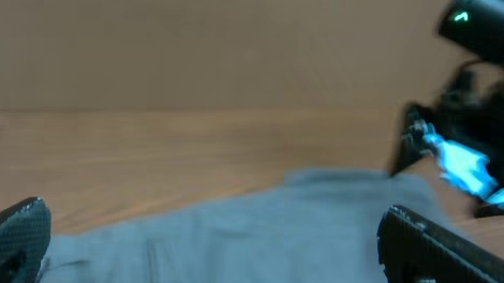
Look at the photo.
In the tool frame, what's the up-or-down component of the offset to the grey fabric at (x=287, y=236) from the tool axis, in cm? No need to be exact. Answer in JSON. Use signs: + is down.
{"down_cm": 26}
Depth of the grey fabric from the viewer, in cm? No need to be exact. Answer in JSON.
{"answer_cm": 41}
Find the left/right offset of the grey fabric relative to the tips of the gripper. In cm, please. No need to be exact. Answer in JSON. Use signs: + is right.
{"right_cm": 9}
